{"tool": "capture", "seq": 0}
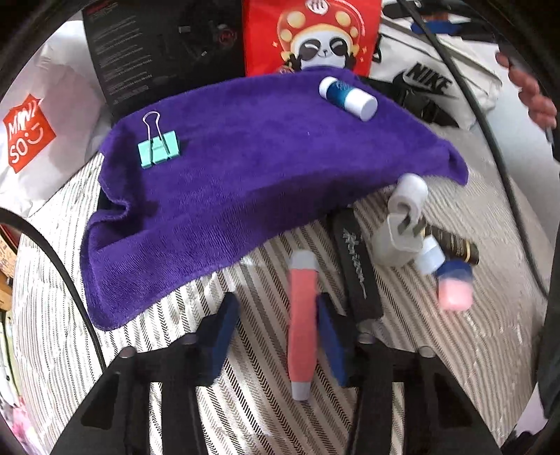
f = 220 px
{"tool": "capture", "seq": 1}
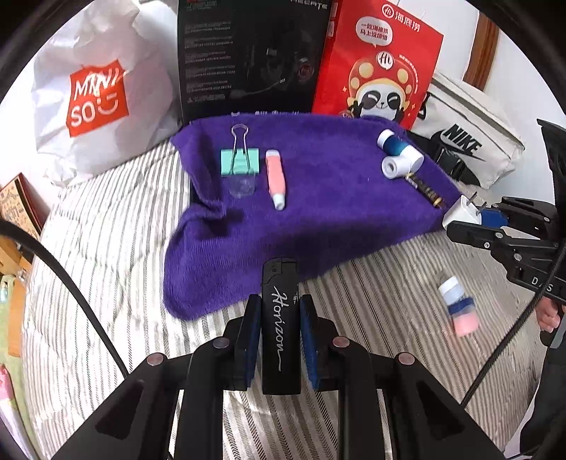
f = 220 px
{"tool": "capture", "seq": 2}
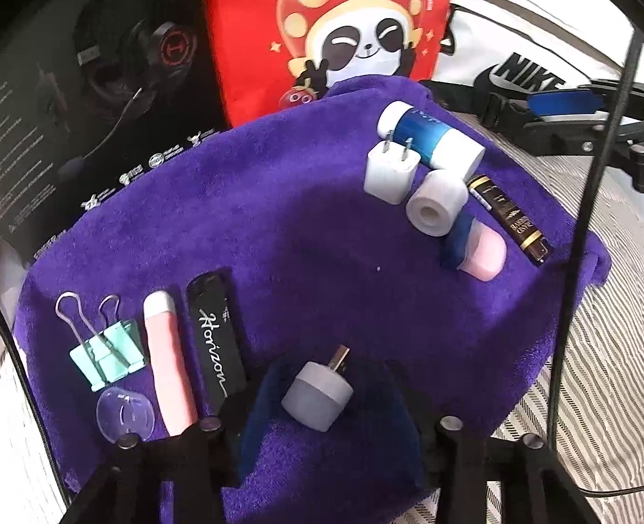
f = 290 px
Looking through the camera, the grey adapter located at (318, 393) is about 9.7 centimetres away.
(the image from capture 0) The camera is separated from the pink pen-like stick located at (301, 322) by 10.6 centimetres.
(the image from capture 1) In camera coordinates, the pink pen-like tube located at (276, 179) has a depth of 20.6 centimetres.
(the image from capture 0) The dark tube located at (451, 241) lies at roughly 13.4 centimetres from the camera.
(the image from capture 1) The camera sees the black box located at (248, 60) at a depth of 21.6 centimetres.
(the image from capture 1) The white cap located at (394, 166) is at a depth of 23.7 centimetres.
